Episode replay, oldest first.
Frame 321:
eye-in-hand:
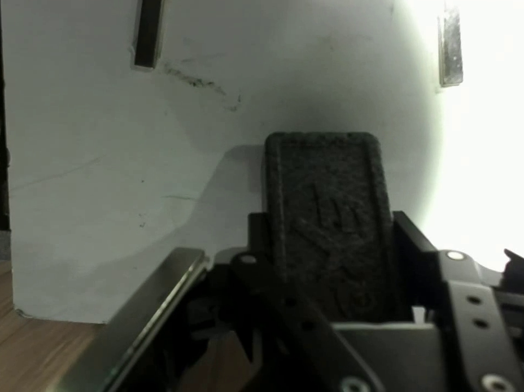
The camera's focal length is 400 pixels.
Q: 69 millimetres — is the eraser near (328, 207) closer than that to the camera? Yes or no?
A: no
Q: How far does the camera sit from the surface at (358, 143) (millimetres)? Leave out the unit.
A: 170
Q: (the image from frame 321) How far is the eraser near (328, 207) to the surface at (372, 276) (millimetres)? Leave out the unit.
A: 31
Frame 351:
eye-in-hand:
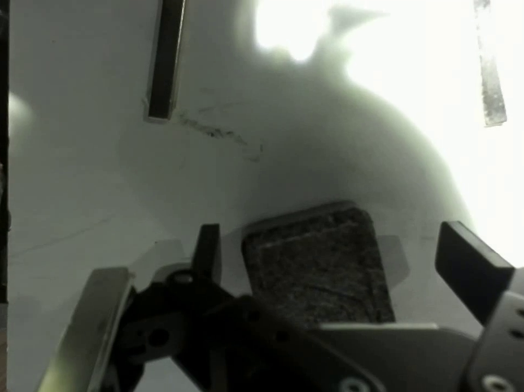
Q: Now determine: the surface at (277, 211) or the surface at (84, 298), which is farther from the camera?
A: surface at (277, 211)
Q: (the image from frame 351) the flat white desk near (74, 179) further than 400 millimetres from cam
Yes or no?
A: no
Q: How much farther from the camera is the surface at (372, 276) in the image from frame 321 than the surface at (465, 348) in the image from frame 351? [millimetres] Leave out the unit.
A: 57
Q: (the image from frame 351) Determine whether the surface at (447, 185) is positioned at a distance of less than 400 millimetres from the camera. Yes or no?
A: yes
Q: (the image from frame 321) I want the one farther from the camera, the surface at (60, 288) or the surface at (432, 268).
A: surface at (60, 288)
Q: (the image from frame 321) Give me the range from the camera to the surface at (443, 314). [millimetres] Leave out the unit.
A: 97
